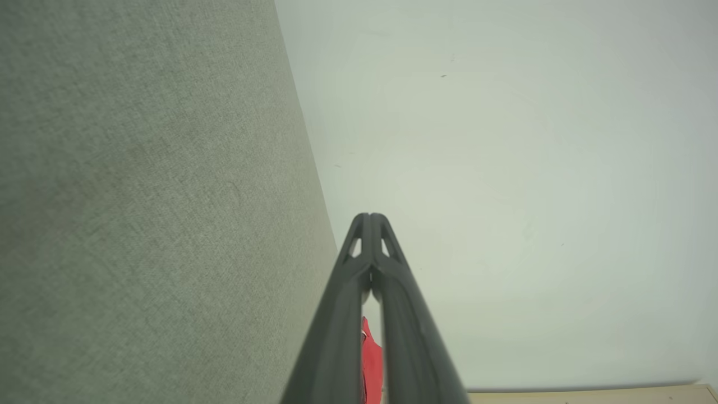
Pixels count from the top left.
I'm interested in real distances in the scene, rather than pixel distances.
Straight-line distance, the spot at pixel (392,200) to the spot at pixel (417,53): 32 cm.
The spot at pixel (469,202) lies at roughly 62 cm from the camera.
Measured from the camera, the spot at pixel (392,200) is 67 cm away.
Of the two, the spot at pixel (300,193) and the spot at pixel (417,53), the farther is the spot at pixel (417,53).
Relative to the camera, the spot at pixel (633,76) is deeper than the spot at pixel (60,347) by 34 cm.
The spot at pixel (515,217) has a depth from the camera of 62 cm.
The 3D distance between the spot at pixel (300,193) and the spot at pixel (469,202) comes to 42 cm.
